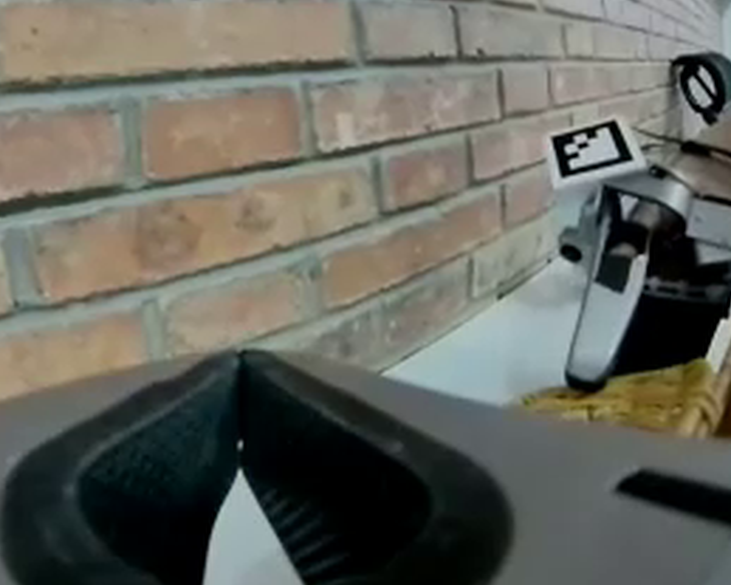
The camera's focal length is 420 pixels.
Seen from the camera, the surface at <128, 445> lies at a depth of 6.5 centimetres.
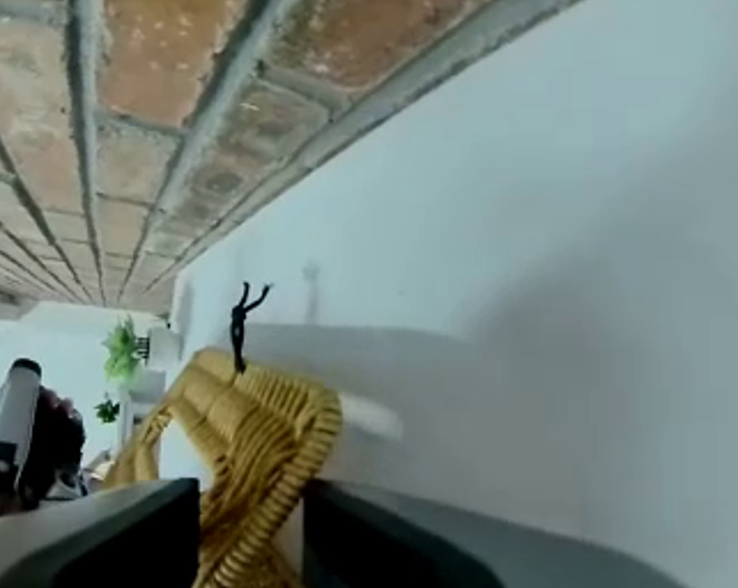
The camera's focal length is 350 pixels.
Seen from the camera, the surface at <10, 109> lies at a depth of 9.9 centimetres.
